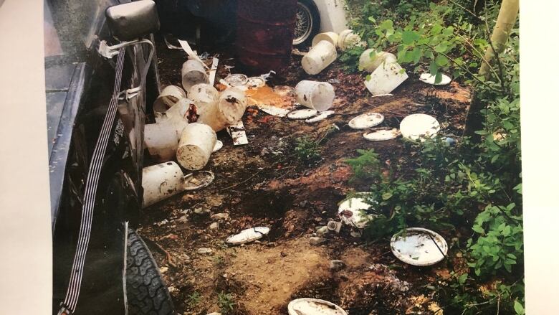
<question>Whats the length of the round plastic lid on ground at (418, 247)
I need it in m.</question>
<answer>around 0.33 m</answer>
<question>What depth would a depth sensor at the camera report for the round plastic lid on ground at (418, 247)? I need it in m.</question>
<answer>around 3.62 m</answer>
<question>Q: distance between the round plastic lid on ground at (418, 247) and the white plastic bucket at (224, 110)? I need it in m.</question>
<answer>around 1.40 m</answer>
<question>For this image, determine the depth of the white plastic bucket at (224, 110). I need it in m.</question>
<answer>around 3.85 m</answer>
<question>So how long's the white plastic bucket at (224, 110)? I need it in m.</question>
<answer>around 0.31 m</answer>
